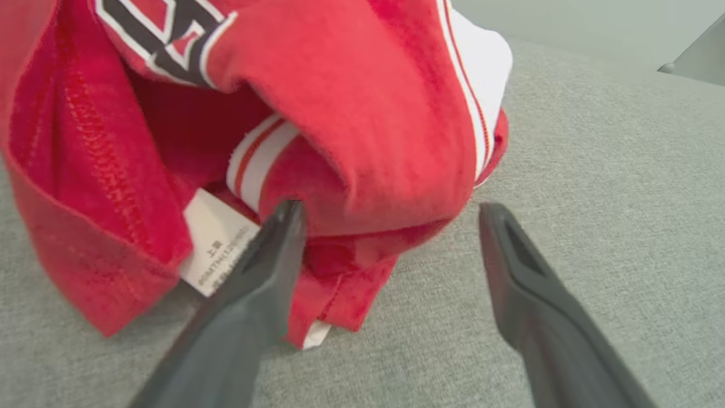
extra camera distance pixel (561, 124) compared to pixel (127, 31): 0.189 metres
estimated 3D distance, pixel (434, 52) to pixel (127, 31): 0.078 metres
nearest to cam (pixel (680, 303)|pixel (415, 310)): pixel (415, 310)
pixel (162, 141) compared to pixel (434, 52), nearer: pixel (434, 52)
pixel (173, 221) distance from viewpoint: 0.127 metres
